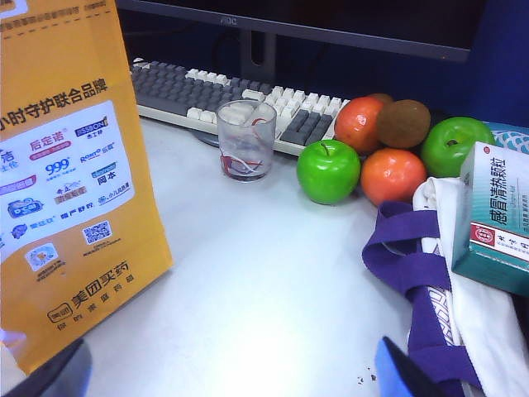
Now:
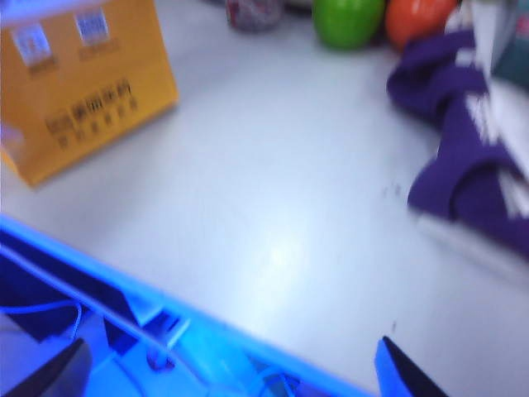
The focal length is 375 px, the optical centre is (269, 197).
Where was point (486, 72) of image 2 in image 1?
[448, 263]
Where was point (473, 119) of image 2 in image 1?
[437, 315]
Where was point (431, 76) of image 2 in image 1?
[400, 253]
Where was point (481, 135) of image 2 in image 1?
[445, 332]
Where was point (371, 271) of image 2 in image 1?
out of view
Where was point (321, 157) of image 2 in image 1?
[301, 332]
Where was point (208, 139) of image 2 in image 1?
[197, 308]
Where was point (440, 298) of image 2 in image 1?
out of view
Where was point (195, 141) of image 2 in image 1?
[184, 310]
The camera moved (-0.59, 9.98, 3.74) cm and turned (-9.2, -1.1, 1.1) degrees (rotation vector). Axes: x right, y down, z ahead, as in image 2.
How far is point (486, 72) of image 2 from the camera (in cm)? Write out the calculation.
In image 1: (448, 263)
Lens distortion: small
Corrected for the turn = (448, 263) rotated by (9.2, 1.1, -1.1) degrees = (455, 199)
Disparity in y = 199 - 72 = 127 px
Pixels from centre = 199 - 197 = 2 px
Depth = (focal length * move down - pixels from centre * move ahead) / disparity = (375 * 9.98 - 2 * 3.74) / 127 = (3742.5 - 7.48) / 127 = 3735.02 / 127 = 29.4 cm
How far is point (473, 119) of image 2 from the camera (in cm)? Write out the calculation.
In image 1: (437, 315)
Lens distortion: small
Corrected for the turn = (437, 315) rotated by (9.2, 1.1, -1.1) degrees = (441, 249)
Disparity in y = 249 - 119 = 130 px
Pixels from centre = 249 - 197 = 52 px
Depth = (focal length * move down - pixels from centre * move ahead) / disparity = (375 * 9.98 - 52 * 3.74) / 130 = (3742.5 - 194.48) / 130 = 3548.02 / 130 = 27.3 cm
